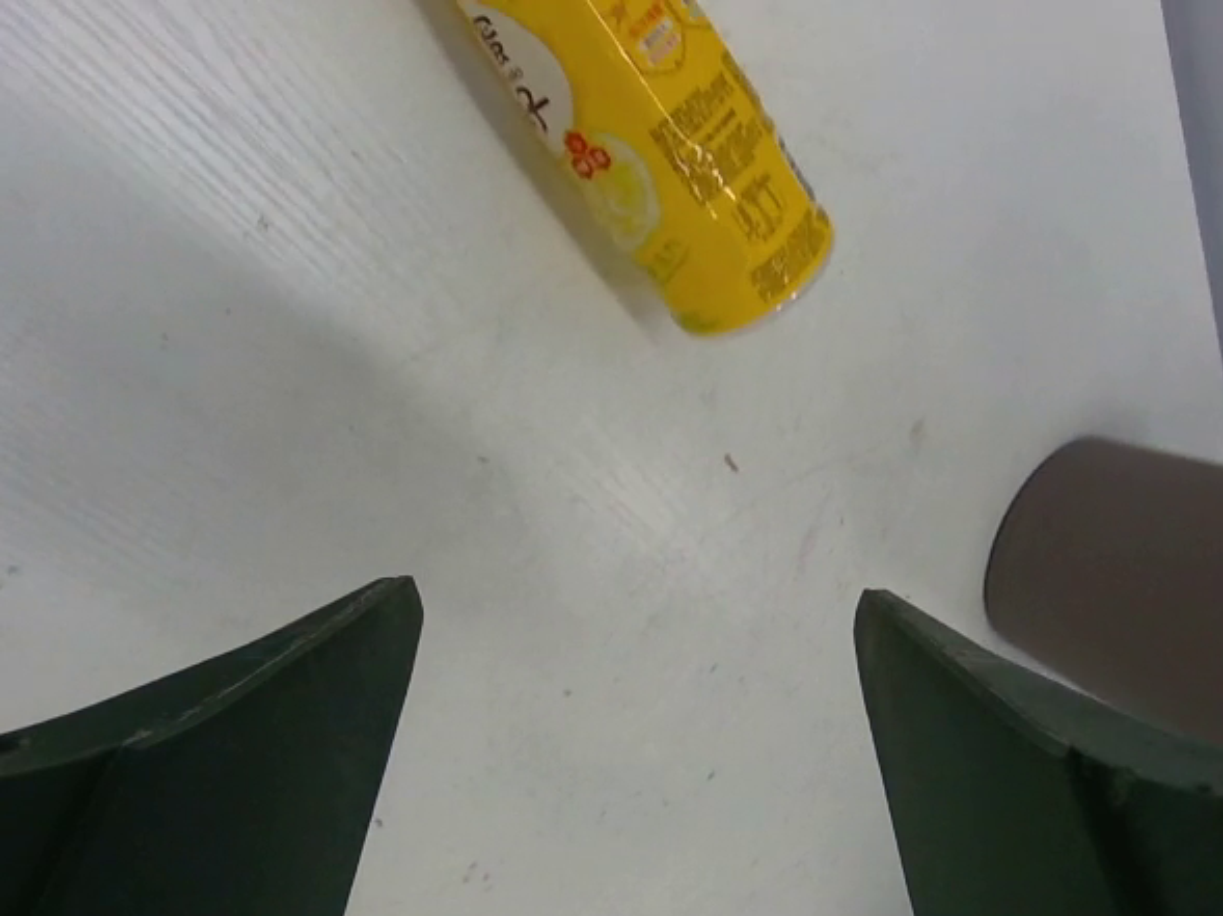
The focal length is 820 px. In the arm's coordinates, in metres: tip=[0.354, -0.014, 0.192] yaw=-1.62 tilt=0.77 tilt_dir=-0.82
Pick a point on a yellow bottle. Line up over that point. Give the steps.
Yellow bottle: pixel (630, 88)
Going straight down, the gripper lands at: (374, 405)
Error right in the picture ≈ 0.068 m
Error up in the picture ≈ 0.099 m
Picture right, in the arm's axes = (cos(yaw), sin(yaw)) = (cos(-1.62), sin(-1.62)) = (-0.049, -0.999)
Picture up, in the arm's axes = (-sin(yaw), cos(yaw)) = (0.999, -0.049)
Move = error right × picture right + error up × picture up = 0.068 × (-0.049, -0.999) + 0.099 × (0.999, -0.049) = (0.096, -0.073) m
Target = tip + move = (0.354, -0.014) + (0.096, -0.073) = (0.450, -0.087) m
Distance to move = √(0.096² + (-0.073)²) = 0.121 m
Already lined up (within 0.02 m)? 0.121 ≥ 0.02, so no
